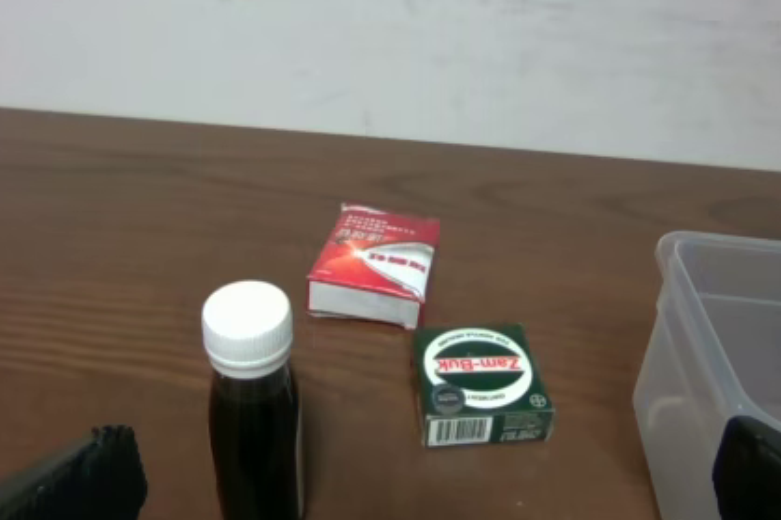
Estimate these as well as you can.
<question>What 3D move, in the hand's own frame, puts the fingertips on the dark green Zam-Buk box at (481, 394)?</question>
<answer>Right: 3.3 cm, down: 12.6 cm, forward: 16.1 cm</answer>
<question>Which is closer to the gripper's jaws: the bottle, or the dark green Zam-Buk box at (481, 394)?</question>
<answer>The bottle</answer>
